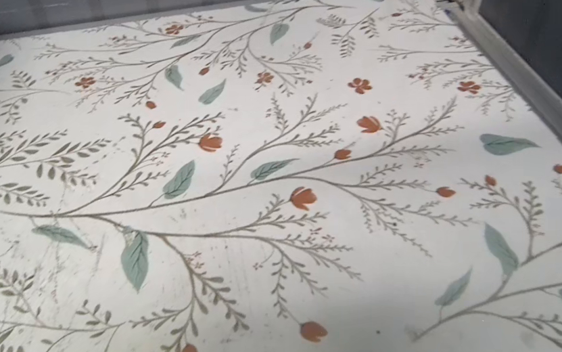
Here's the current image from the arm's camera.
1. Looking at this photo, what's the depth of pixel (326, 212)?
262mm
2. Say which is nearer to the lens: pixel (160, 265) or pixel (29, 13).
Pixel (160, 265)
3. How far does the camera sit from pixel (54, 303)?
227mm
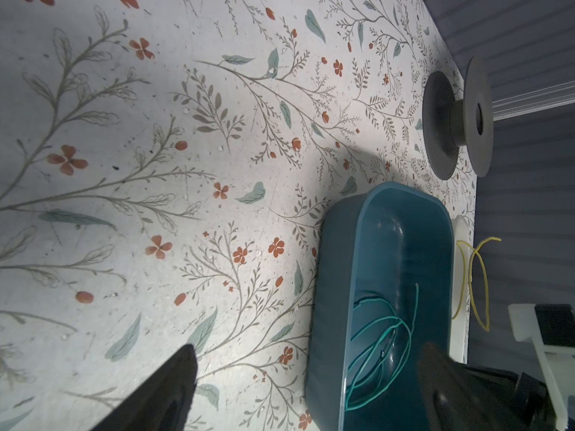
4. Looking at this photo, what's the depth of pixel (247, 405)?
207mm
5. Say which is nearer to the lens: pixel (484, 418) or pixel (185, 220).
Pixel (484, 418)
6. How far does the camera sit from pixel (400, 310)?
317mm
